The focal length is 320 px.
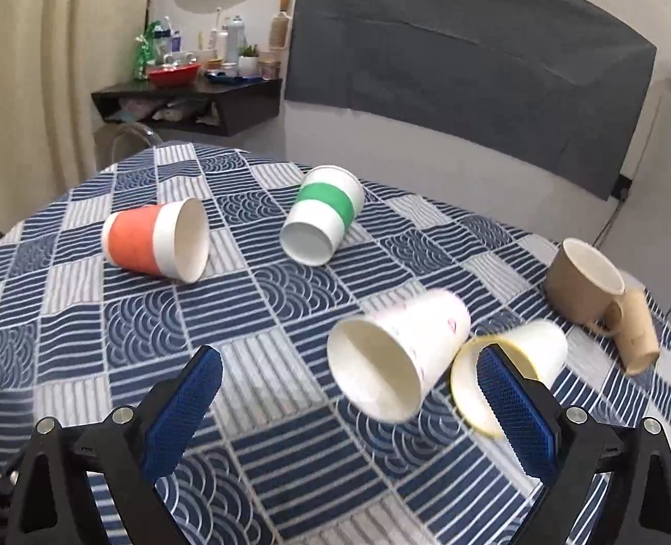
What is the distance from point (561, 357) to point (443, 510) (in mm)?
145

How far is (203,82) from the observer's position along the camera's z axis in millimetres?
793

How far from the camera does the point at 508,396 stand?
0.085m

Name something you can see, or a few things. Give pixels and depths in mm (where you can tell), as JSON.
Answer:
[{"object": "yellow-rimmed cup", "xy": [521, 363]}, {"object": "orange-banded paper cup", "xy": [156, 240], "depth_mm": 223}, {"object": "tan mug", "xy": [584, 283], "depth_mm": 260}, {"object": "small tan cup", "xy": [638, 334]}, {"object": "white paper cup", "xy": [398, 352], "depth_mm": 171}]

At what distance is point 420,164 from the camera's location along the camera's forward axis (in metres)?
0.939

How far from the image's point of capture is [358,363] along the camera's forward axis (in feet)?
0.682

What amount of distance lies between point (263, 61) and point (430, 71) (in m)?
0.531

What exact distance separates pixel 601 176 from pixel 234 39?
1318 millimetres

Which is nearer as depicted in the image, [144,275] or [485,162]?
[144,275]

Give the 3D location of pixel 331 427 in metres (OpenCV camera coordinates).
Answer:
(-0.003, 0.102, 0.192)

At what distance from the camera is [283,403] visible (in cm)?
20.1

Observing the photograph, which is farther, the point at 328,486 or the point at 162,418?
the point at 328,486

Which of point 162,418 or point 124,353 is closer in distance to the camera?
point 162,418

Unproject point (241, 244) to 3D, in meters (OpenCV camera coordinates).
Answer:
(-0.098, -0.029, 0.322)

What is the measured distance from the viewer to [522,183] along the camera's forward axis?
33.86 inches

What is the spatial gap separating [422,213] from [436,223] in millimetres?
28

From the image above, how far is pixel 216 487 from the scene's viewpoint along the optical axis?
147mm

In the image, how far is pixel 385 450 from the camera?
18.3 cm
